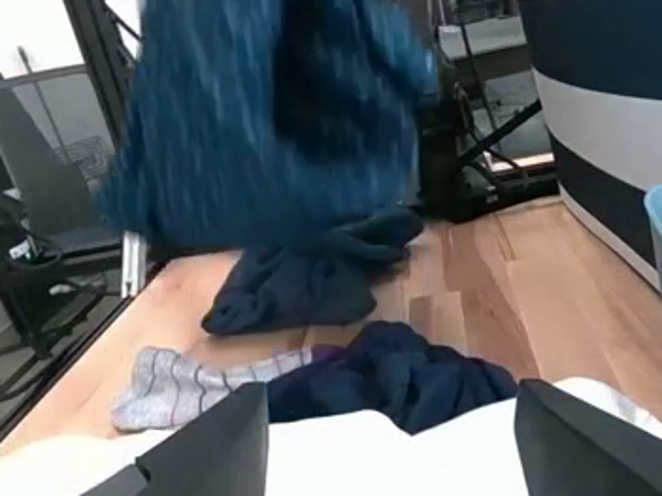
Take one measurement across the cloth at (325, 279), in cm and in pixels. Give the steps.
Physical size ≈ 21.2 cm
Edge pixels: (205, 315), (406, 255)
Apparent size = √((406 - 205)² + (315 - 255)²) = 210 px
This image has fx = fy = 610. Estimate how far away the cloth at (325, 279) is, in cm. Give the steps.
Depth = focal length · physical size / apparent size = 610 · 21.2 / 210 = 61.6 cm
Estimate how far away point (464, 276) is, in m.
0.568
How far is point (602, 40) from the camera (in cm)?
39.7
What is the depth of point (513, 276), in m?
0.544
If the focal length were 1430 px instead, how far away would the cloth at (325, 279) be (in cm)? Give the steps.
Depth = focal length · physical size / apparent size = 1430 · 21.2 / 210 = 144.4 cm
